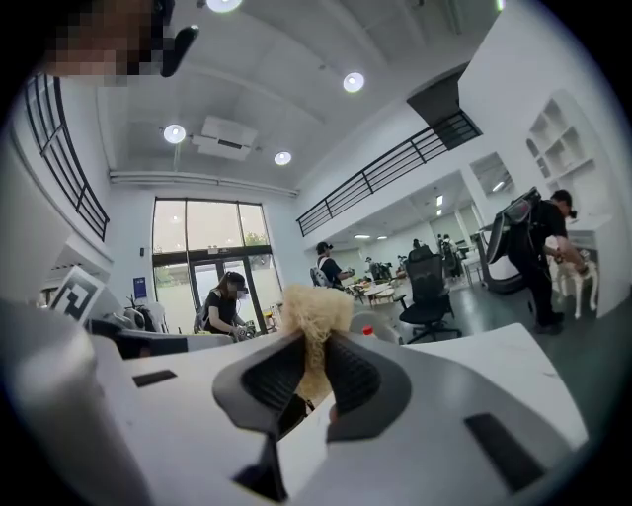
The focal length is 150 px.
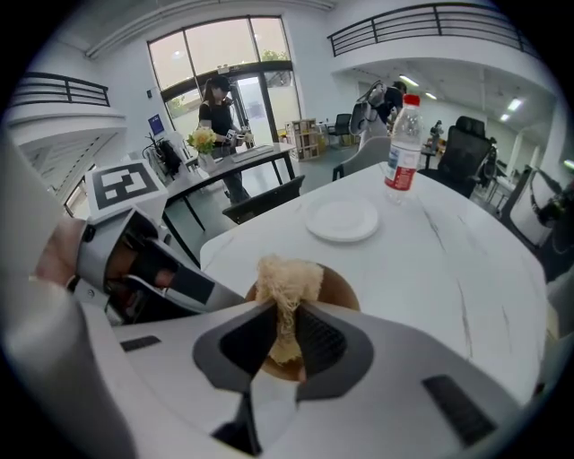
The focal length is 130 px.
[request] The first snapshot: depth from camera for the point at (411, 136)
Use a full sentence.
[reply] The camera's distance to the point at (411, 136) comes out to 2.7 meters.
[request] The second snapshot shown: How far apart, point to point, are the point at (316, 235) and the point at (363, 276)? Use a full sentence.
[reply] The straight-line distance between the point at (316, 235) and the point at (363, 276) is 0.1 meters.
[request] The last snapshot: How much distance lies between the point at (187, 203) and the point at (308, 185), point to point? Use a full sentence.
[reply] The estimated distance from the point at (308, 185) to the point at (187, 203) is 1.7 meters.
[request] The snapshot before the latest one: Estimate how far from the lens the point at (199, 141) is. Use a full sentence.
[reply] From where the picture was taken, the point at (199, 141) is about 2.5 meters away.
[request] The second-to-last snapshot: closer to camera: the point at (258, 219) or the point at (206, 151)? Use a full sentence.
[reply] Of the point at (206, 151) and the point at (258, 219), the one nearer the lens is the point at (206, 151).
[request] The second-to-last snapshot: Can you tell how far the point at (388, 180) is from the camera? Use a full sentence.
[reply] Judging by eye, the point at (388, 180) is 3.4 meters from the camera.
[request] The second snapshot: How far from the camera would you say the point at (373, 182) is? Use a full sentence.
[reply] The point at (373, 182) is at a depth of 0.3 meters.
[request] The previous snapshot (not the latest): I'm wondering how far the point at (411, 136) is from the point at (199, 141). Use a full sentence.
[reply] The direct distance between the point at (199, 141) and the point at (411, 136) works out to 5.2 meters.
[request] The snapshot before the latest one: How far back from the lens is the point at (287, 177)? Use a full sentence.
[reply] The depth at the point at (287, 177) is 5.6 meters.
